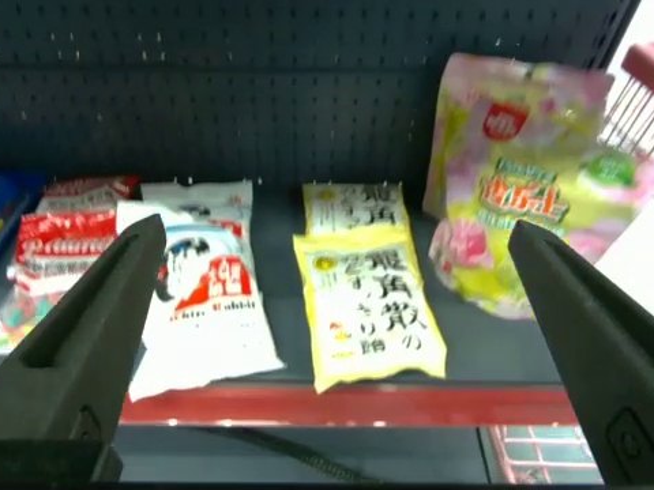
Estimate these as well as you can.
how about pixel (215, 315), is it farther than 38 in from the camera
Nope.
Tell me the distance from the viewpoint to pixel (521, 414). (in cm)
42.6 cm.
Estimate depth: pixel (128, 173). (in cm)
57.5 cm.
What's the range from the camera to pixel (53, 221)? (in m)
0.477 m.
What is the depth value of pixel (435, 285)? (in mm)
491 mm.
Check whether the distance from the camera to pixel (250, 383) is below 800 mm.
Yep.
